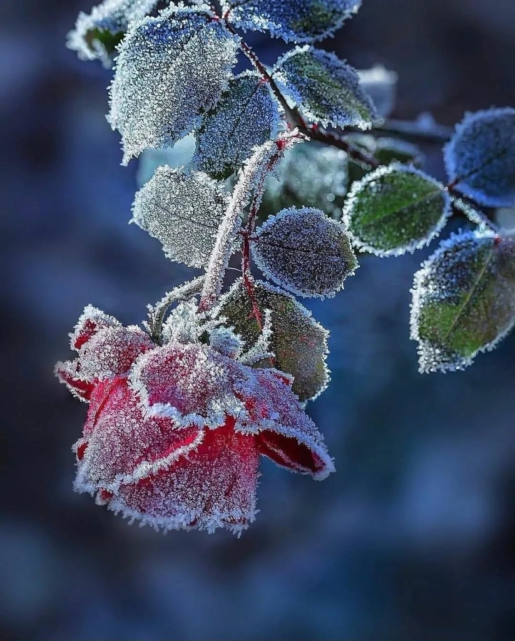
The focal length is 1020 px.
Input: From the image, estimate how long the frost-covered leaf located at (169, 77) really is. In centimeters, please. Use a full sentence.
Output: Taking its longest dimension, the frost-covered leaf located at (169, 77) measures about 3.5 centimetres.
Input: How much jaw opening does the frozen flower head located at (181, 422) require, in centimeters? Use a full sentence.
Output: The real-world width of the frozen flower head located at (181, 422) is close to 5.7 centimetres.
Input: For my lab report, what is the width of the frost-covered leaf located at (169, 77), in centimeters? Use a full sentence.
Output: Measured across, the frost-covered leaf located at (169, 77) comes to 2.3 centimetres.
Input: How long is it, the green leaf located at (286, 334), in centimeters? Use a full sentence.
Output: At full length, the green leaf located at (286, 334) measures close to 3.0 centimetres.
Input: I'd like the distance from the camera to the frost-covered leaf located at (169, 77). In centimeters, please. Use a full sentence.
Output: As far as I can tell, the frost-covered leaf located at (169, 77) is 21.0 centimetres from the camera.
